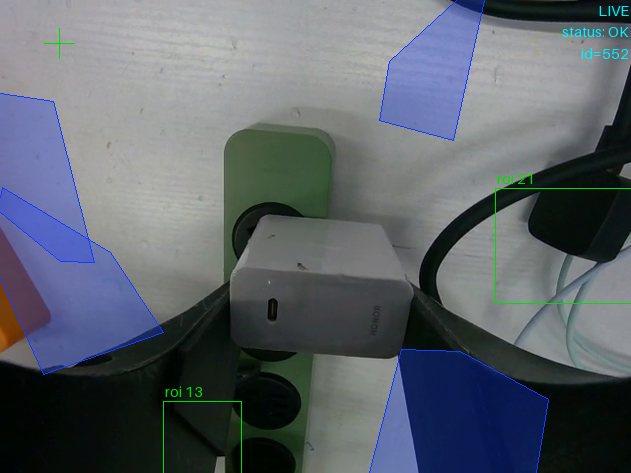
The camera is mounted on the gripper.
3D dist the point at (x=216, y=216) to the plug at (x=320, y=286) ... 11.0 cm.
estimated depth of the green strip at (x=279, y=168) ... 16.3 cm.
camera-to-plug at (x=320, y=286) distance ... 11.5 cm.
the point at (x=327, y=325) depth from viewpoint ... 11.8 cm.
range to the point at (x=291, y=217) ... 16.3 cm.
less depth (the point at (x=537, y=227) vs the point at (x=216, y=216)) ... The point at (x=537, y=227).
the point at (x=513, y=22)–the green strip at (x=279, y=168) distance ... 11.3 cm.
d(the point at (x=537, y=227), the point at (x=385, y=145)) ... 7.7 cm.
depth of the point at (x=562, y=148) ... 17.0 cm.
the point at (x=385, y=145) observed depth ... 18.1 cm.
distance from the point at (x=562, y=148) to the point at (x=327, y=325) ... 13.5 cm.
